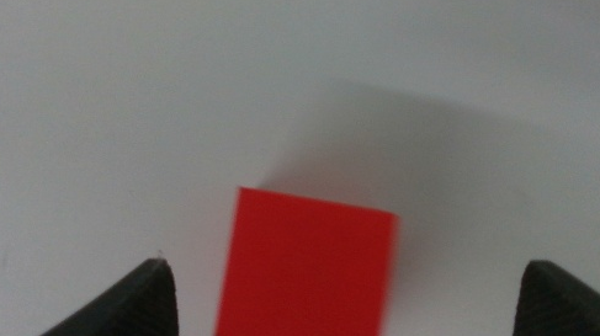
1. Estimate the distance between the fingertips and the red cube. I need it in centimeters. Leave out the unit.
4.2
